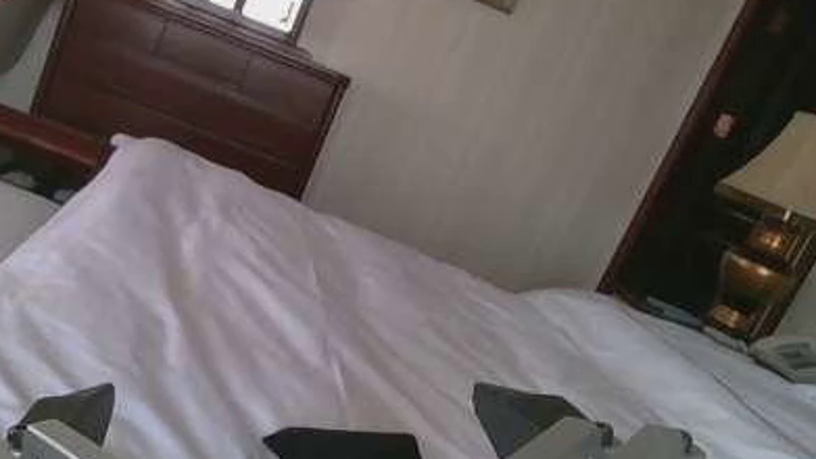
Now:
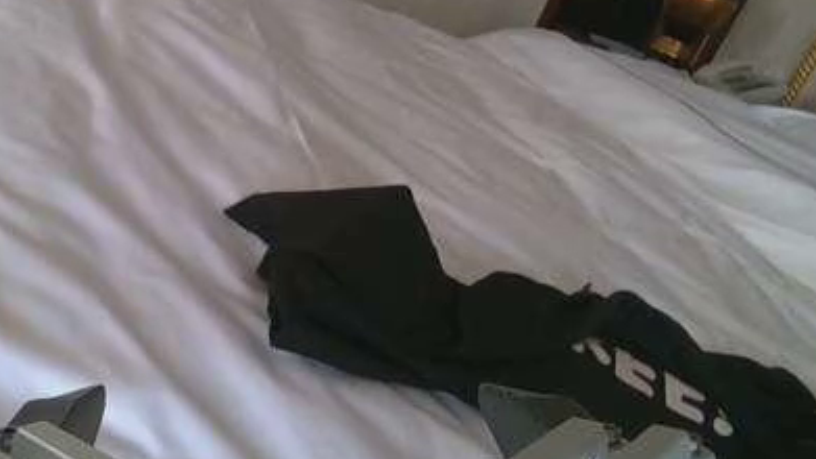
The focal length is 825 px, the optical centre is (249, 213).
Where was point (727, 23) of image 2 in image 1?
[787, 299]
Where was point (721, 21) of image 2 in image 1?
[779, 296]
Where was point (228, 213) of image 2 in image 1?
[265, 441]
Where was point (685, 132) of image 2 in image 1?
[714, 407]
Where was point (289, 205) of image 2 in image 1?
[316, 440]
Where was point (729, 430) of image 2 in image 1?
out of view
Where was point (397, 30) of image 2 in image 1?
[448, 283]
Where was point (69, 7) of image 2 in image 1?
[158, 246]
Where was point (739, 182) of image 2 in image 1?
out of view
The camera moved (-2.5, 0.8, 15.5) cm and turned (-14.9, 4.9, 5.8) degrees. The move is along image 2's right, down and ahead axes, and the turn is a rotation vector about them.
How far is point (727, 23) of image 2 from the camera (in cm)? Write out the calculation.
In image 1: (787, 299)
Lens distortion: small
Corrected for the turn = (787, 299) rotated by (14.9, -4.9, -5.8) degrees = (693, 35)
Disparity in x = 693 - 727 = -34 px
Pixels from centre = 693 - 249 = 444 px
Depth = (focal length × move right - pixels from centre × move ahead) / disparity = (825 × (-2.5) - 444 × 15.5) / (-34) = (-2062.5 - 6882) / (-34) = -8944.5 / (-34) = 263.1 cm
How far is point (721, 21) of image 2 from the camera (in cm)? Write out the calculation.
In image 1: (779, 296)
Lens distortion: small
Corrected for the turn = (779, 296) rotated by (14.9, -4.9, -5.8) degrees = (686, 32)
Disparity in x = 686 - 721 = -35 px
Pixels from centre = 686 - 249 = 437 px
Depth = (focal length × move right - pixels from centre × move ahead) / disparity = (825 × (-2.5) - 437 × 15.5) / (-35) = (-2062.5 - 6773.5) / (-35) = -8836 / (-35) = 252.5 cm
